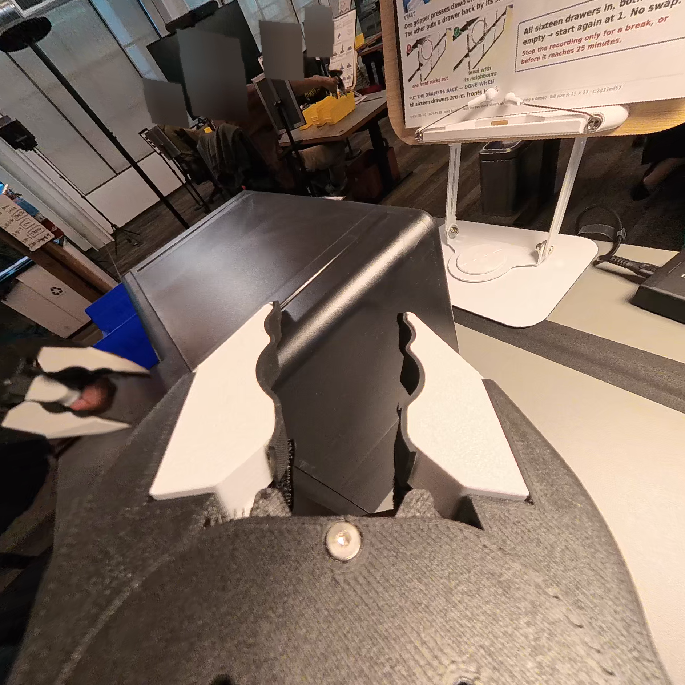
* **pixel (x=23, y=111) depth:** 15 ft
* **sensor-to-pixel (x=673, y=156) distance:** 4 ft
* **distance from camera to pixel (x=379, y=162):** 8 ft
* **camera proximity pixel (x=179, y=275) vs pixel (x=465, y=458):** Pixel (x=465, y=458)
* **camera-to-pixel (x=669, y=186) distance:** 5 ft
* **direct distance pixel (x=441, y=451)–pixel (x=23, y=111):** 26 ft
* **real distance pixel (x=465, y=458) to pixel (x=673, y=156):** 7 ft
